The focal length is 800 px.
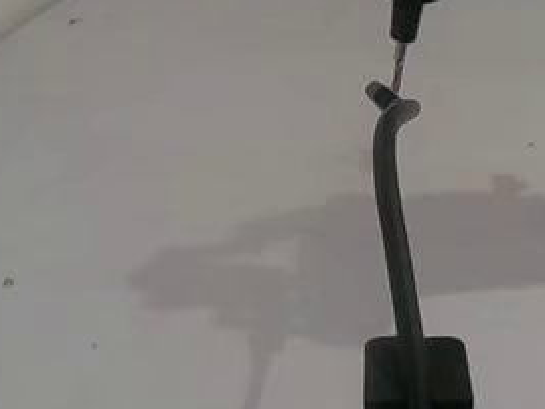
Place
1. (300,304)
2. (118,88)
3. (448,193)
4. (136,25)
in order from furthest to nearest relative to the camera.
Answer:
1. (136,25)
2. (118,88)
3. (448,193)
4. (300,304)

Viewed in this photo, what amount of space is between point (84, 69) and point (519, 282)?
33.8cm

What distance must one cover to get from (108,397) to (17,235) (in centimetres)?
13.0

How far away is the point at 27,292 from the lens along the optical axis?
37.8 cm

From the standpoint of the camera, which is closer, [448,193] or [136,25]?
[448,193]

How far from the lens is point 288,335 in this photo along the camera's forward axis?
0.329 m

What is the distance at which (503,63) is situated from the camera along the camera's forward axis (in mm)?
487

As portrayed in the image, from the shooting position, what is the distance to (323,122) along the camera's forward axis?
461 mm

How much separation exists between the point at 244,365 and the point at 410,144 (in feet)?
0.554

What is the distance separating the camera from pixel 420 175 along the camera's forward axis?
1.330ft

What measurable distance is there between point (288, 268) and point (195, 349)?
2.33 inches

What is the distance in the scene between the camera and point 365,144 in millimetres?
435

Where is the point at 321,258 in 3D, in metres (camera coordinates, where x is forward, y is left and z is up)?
(0.366, -0.023, -0.025)

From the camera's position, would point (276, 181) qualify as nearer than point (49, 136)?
Yes

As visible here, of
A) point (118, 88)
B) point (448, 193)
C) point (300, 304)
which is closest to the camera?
point (300, 304)

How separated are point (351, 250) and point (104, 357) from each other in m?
0.117

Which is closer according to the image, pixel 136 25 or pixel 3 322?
pixel 3 322

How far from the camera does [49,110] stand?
1.699ft

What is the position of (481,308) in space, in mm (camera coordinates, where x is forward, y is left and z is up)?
(322, -86, -43)

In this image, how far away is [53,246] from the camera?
1.325ft

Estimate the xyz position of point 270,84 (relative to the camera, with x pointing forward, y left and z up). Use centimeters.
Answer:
(50.5, -0.1, 7.2)

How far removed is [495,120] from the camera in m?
0.438

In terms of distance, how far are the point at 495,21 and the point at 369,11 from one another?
0.290 feet
